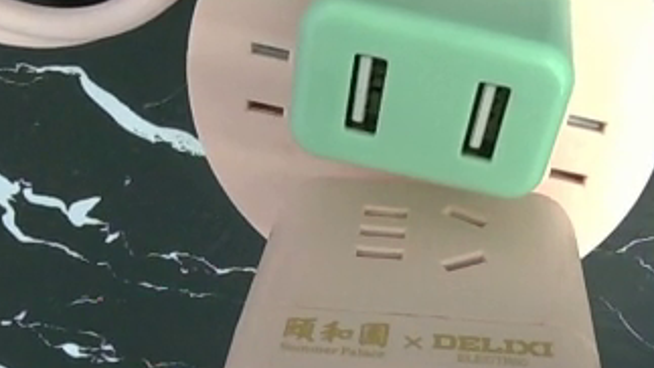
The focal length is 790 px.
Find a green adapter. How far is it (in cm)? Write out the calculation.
Pixel: (432, 55)
Opposite edges: (301, 33), (571, 86)
Apparent span = sqrt((571 - 301)^2 + (86 - 33)^2) = 275 px
Real span ≈ 3.9 cm
Distance = focal length * real span / apparent span = 790 * 3.9 / 275 = 11.2 cm
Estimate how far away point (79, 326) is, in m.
0.251
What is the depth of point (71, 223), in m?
0.226
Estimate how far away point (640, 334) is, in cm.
23.2
